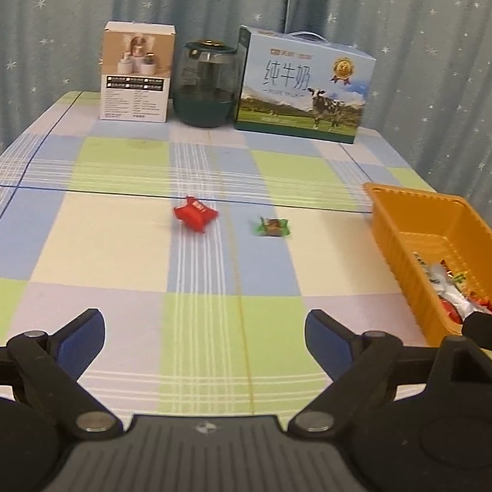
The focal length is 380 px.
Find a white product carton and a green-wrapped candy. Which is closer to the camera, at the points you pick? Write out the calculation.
White product carton: pixel (138, 73), depth: about 66.5 cm
Green-wrapped candy: pixel (271, 226), depth: about 47.9 cm
Compare the depths: 47.9 < 66.5
Closer to the camera: green-wrapped candy
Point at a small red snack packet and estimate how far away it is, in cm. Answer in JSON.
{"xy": [195, 214], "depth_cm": 45.4}
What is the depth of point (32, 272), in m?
0.374
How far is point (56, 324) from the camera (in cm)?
32.8
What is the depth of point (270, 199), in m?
0.554
